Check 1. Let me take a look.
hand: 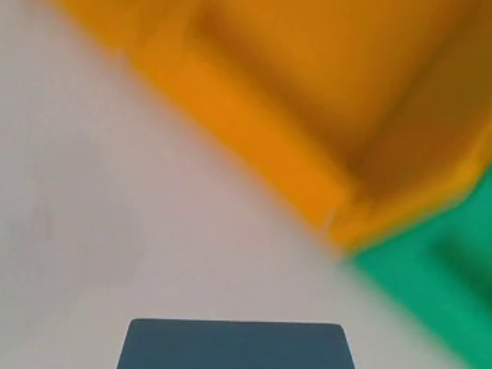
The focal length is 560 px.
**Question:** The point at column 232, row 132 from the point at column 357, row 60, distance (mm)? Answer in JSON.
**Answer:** {"answer_mm": 84}

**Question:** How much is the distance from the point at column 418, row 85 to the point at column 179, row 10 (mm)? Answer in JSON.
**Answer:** {"answer_mm": 133}

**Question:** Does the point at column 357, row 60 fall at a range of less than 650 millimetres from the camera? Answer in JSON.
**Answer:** {"answer": true}

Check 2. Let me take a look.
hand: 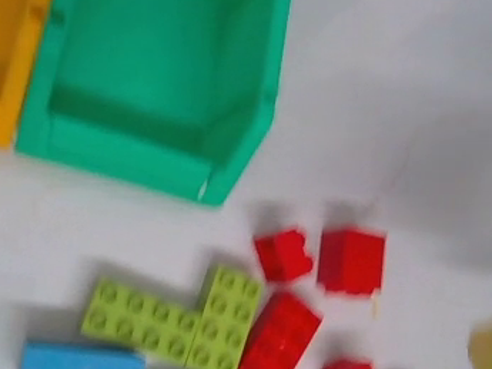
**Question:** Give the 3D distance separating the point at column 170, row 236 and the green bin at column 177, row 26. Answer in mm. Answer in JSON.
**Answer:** {"answer_mm": 139}

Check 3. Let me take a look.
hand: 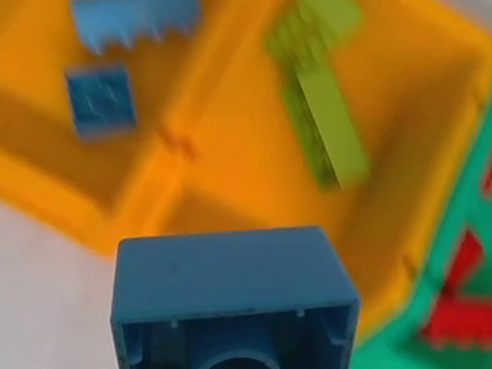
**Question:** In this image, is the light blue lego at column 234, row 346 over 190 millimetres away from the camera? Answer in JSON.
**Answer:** {"answer": false}

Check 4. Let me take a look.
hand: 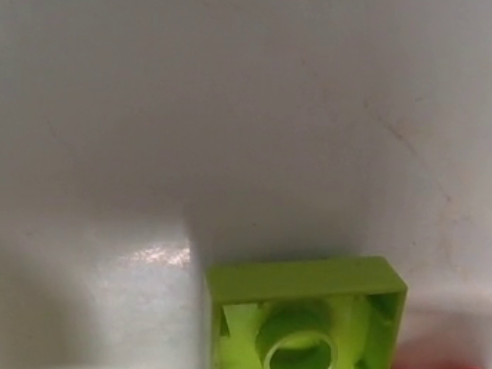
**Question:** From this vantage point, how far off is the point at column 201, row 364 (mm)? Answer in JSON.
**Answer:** {"answer_mm": 106}

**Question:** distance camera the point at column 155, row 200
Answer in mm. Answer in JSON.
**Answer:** {"answer_mm": 90}

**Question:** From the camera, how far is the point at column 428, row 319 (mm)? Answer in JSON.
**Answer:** {"answer_mm": 113}

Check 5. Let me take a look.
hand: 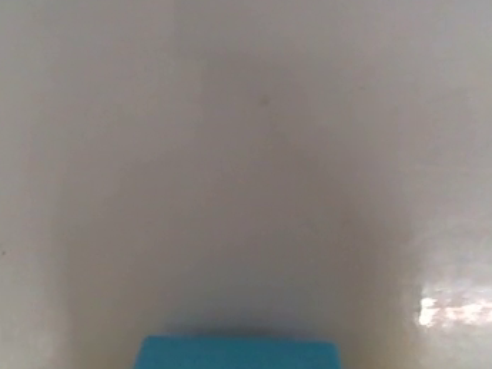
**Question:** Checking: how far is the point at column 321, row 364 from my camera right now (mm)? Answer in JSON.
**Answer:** {"answer_mm": 82}

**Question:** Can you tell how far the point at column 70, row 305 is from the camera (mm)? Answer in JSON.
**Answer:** {"answer_mm": 95}

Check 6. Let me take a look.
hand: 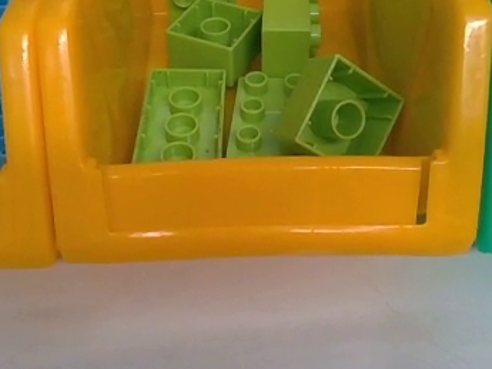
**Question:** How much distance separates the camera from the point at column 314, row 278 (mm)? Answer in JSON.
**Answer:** {"answer_mm": 186}

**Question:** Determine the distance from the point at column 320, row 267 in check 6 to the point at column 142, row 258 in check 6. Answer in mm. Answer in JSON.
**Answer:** {"answer_mm": 62}

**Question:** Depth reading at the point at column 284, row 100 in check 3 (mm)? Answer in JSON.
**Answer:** {"answer_mm": 321}

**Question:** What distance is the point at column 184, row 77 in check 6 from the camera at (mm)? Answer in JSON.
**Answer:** {"answer_mm": 233}

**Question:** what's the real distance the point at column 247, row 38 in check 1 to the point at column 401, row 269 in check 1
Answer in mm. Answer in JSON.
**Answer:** {"answer_mm": 121}

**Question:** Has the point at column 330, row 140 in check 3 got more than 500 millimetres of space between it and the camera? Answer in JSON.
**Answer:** {"answer": false}

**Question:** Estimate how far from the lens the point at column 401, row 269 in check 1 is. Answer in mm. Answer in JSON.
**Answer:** {"answer_mm": 239}

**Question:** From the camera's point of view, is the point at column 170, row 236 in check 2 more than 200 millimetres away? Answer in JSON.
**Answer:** {"answer": true}

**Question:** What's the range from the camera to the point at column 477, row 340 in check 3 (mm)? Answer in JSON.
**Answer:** {"answer_mm": 307}

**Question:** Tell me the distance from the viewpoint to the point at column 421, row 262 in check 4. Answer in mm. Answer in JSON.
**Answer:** {"answer_mm": 106}

